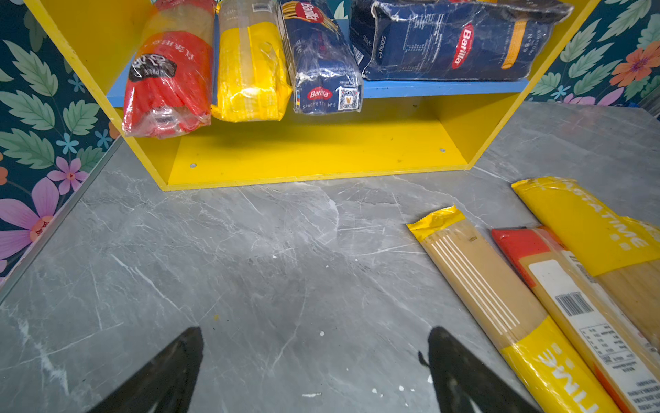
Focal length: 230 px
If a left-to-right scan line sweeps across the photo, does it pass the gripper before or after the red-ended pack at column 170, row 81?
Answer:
After.
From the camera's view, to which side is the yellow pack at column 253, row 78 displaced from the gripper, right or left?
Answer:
Left.
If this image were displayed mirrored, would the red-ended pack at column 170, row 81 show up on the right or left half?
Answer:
Right.
